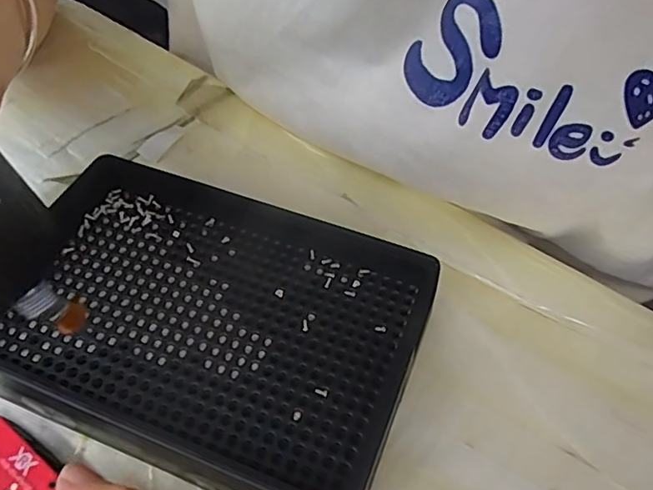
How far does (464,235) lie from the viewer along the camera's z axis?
0.234m

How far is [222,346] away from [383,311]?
0.055 meters

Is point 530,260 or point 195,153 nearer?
point 530,260

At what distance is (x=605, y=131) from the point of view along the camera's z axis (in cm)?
16.6

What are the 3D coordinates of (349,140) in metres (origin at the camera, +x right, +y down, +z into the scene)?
(0.009, -0.042, 0.231)

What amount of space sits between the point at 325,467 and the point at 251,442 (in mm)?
23

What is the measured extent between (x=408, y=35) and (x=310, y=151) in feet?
0.273

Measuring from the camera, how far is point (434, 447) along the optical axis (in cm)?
18.1

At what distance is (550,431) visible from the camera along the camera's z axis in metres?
0.185

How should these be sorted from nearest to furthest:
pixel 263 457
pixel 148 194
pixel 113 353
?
pixel 263 457 → pixel 113 353 → pixel 148 194

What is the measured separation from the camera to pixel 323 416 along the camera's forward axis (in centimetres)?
17.0

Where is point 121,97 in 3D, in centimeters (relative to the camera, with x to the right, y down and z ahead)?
(-10.0, -7.2, 27.6)

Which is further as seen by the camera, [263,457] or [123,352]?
[123,352]

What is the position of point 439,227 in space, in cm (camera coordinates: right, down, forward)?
(4.7, -0.7, 23.7)

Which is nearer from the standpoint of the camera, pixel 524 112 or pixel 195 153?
pixel 524 112

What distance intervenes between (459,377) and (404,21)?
124 millimetres

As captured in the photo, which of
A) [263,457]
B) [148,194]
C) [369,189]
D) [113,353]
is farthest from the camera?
[369,189]

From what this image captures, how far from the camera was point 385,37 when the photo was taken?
204mm

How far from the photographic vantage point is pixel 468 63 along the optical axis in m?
0.180

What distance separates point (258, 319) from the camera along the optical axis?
7.52 inches

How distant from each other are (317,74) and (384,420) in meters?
0.139

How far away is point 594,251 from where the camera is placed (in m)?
0.234

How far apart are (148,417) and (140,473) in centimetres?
2.1
